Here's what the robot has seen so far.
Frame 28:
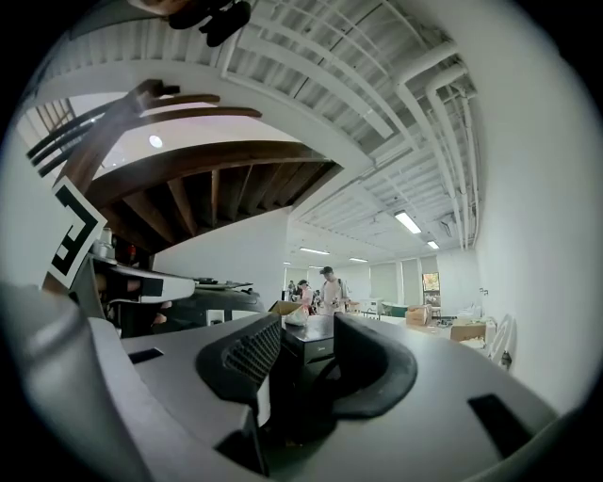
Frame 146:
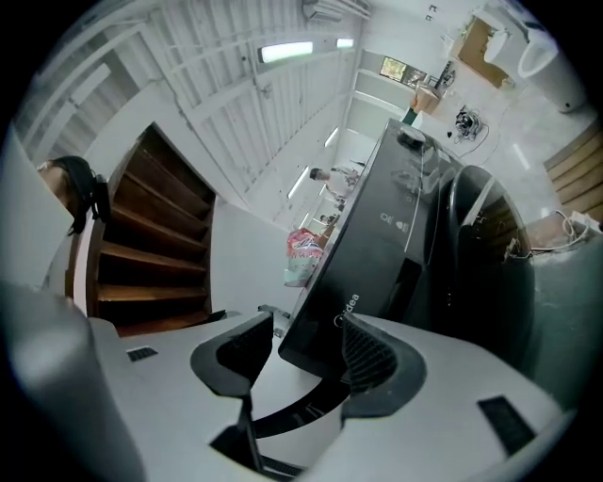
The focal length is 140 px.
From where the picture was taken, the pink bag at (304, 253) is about 1.8 feet away.
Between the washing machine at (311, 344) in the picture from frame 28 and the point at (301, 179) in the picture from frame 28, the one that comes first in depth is the washing machine at (311, 344) in the picture from frame 28.
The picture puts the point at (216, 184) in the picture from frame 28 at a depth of 3.6 feet.
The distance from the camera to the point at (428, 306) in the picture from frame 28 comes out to 12.1 feet.
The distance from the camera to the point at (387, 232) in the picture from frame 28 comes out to 12.3 feet.
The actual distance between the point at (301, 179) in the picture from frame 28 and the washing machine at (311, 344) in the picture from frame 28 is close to 5.8 feet.
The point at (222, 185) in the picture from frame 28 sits 4.0 feet from the camera.
